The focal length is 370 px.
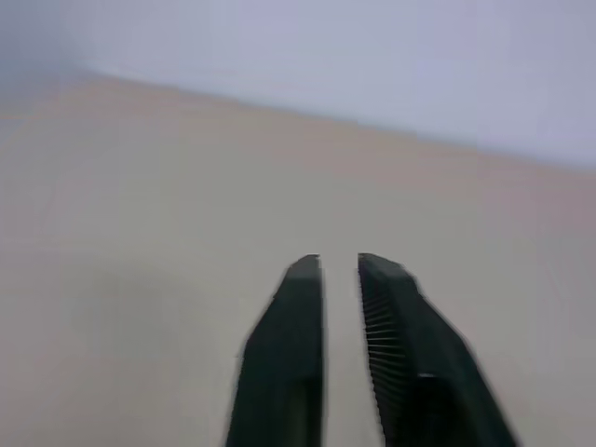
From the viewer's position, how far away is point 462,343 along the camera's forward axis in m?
0.066

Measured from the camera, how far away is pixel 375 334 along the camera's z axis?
8.0 centimetres

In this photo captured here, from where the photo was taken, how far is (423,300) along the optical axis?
0.238 ft

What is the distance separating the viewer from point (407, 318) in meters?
0.068

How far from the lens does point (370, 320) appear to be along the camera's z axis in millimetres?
84

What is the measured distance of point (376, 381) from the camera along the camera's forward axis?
0.083 m

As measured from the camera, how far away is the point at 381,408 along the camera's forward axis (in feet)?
0.245

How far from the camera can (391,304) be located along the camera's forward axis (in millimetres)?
72

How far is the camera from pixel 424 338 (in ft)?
0.212
